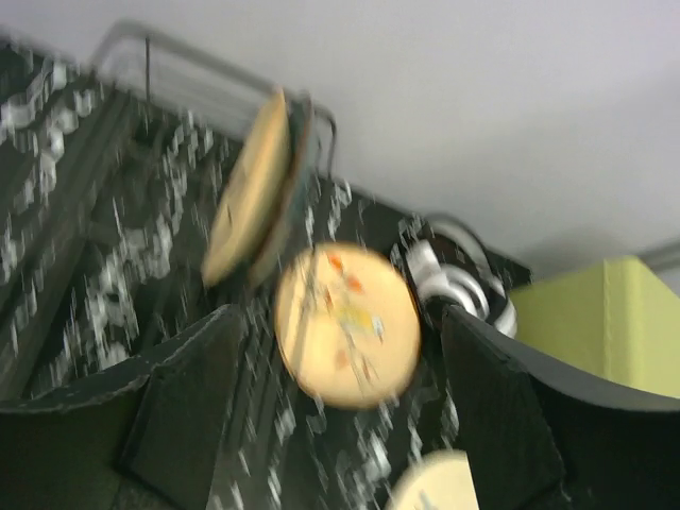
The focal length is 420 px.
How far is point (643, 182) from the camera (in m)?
0.50
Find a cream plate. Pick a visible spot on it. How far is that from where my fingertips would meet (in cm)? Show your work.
Where the fingertips would meet: at (339, 313), depth ≈ 14.9 cm
Cream plate: at (353, 355), depth ≈ 52.0 cm
Forward = object depth − fingertip depth = 52.0 − 14.9 = 37.1 cm
Right of the fingertips ≈ 1.3 cm
Down from the fingertips ≈ 10.0 cm
Distance = √(forward² + right² + down²) = √(37.1² + 1.3² + 10.0²) = 38.4 cm
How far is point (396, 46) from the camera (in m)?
0.40
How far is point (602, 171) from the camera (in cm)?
49.8
